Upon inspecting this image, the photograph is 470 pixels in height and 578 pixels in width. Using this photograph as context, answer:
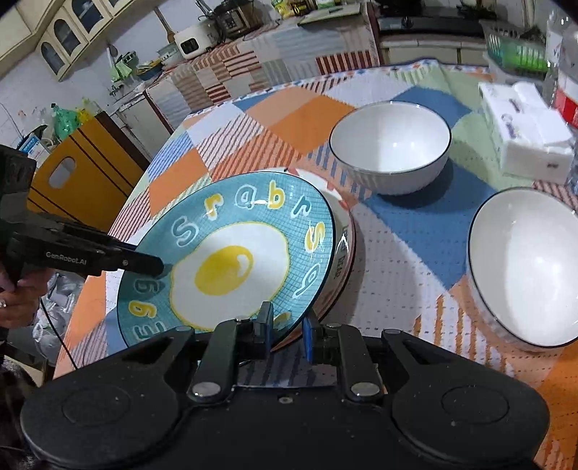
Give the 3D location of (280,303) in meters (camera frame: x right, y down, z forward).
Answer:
(-0.002, 0.032, 0.170)

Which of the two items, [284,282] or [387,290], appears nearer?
[284,282]

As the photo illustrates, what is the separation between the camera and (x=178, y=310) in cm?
20.3

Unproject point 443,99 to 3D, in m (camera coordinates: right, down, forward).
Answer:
(0.232, -0.223, 0.295)

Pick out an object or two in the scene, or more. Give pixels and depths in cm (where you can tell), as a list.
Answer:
- white patterned plate (343, 245): 18.1 cm
- yellow cabinet (79, 173): 53.2 cm
- green basket (517, 50)
- tissue pack (524, 126)

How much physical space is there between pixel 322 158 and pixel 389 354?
0.932ft

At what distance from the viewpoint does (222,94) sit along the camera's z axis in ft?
4.063

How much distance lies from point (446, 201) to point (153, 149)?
6.583ft

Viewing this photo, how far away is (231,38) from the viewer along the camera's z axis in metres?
1.105

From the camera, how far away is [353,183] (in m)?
0.280

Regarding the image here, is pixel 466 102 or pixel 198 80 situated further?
pixel 198 80

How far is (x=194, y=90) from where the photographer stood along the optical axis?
1.239 metres

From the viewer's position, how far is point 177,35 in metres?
1.072

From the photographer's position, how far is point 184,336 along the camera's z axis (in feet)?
0.275

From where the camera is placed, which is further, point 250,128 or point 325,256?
point 250,128

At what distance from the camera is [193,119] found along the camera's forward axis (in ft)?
1.925

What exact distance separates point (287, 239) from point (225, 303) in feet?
0.217

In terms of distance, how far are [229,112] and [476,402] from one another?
0.599m
